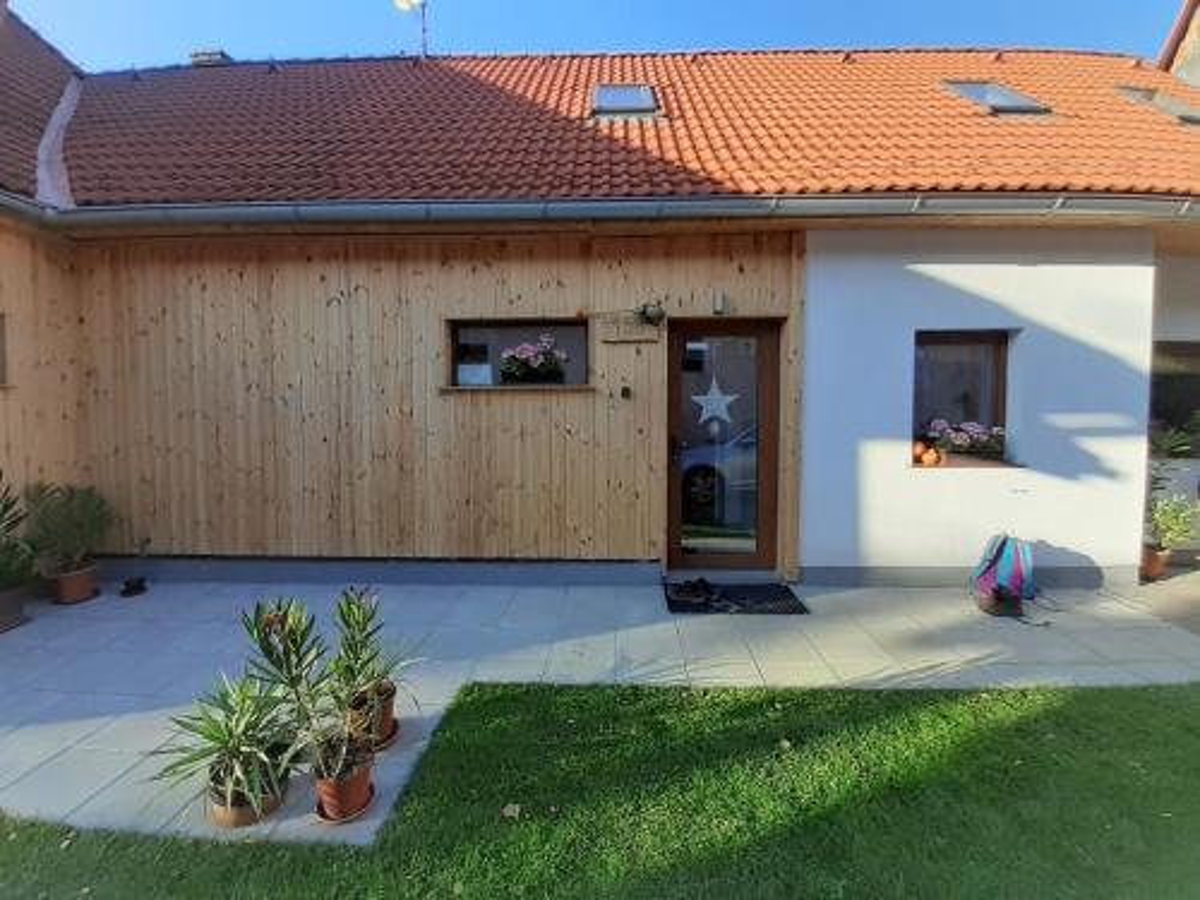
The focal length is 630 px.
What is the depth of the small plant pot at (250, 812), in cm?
240.0
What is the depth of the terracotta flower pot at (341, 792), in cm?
240.8
